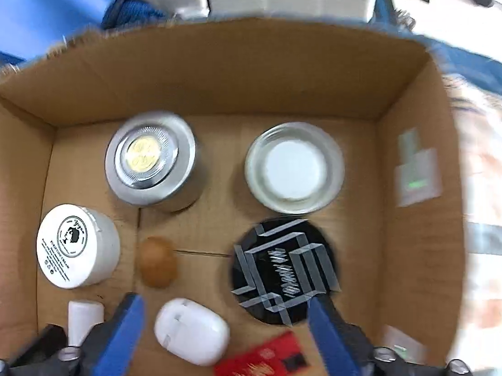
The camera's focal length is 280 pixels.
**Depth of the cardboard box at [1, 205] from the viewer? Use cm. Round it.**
Its depth is about 19 cm.

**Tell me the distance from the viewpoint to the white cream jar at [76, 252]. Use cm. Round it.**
Depth: 18 cm.

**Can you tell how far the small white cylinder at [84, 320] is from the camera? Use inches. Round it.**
Around 8 in.

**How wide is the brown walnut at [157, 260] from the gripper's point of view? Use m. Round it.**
Around 0.03 m, I'd say.

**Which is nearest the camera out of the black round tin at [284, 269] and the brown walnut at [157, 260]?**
The black round tin is the nearer one.

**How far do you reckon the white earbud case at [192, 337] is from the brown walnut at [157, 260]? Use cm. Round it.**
It comes to 6 cm.

